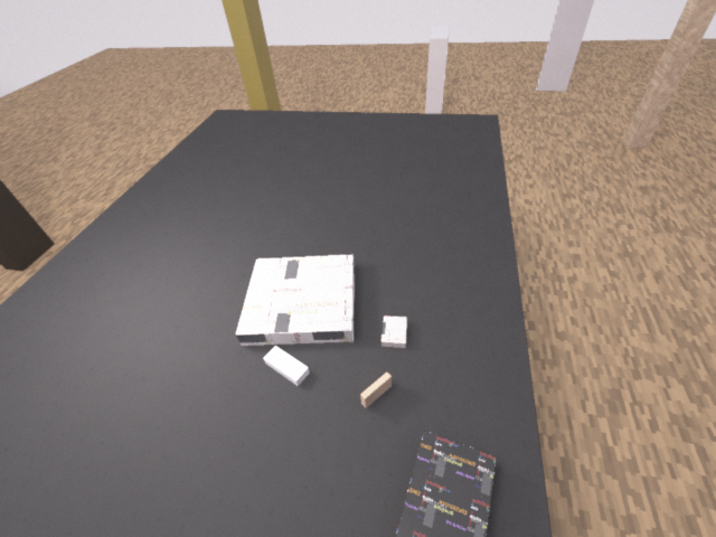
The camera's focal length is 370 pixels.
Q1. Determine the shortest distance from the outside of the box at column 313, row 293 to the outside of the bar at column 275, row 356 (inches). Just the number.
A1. 0.5

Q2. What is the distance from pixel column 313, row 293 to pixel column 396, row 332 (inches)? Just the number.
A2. 6.5

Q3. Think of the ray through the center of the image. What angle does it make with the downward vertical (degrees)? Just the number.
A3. 45

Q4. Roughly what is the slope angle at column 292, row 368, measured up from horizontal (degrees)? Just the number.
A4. 1

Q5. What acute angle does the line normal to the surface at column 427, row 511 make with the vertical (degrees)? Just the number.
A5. 0

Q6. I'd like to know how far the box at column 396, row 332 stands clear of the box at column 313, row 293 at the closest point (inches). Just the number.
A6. 1.9

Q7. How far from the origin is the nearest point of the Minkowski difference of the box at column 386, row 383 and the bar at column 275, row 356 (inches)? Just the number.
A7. 3.9

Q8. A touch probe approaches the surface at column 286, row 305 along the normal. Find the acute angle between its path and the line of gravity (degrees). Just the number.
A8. 0

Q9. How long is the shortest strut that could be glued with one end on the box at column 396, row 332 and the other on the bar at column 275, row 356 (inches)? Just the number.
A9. 5.0

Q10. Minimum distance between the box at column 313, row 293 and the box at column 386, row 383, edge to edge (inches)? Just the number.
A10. 3.7

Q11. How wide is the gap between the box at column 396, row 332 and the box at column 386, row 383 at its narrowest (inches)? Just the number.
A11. 2.5

